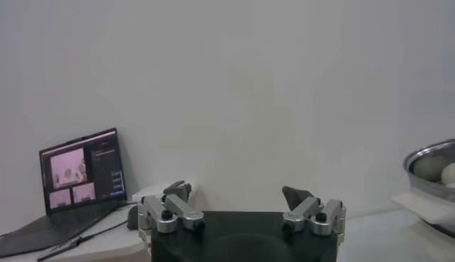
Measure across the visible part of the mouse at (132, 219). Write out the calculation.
Physical size ≈ 5.0 cm
Edge pixels: (132, 207), (132, 229)
Apparent size = 229 - 207 = 22 px
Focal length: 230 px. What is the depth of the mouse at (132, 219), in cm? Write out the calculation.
Distance from the camera = focal length * physical size / apparent size = 230 * 5.0 / 22 = 52.3 cm
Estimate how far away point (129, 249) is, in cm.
45.2
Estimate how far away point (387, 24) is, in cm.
61.9
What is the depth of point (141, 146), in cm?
81.8
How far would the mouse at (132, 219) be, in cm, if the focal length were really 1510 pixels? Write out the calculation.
Distance from the camera = focal length * physical size / apparent size = 1510 * 5.0 / 22 = 343.2 cm
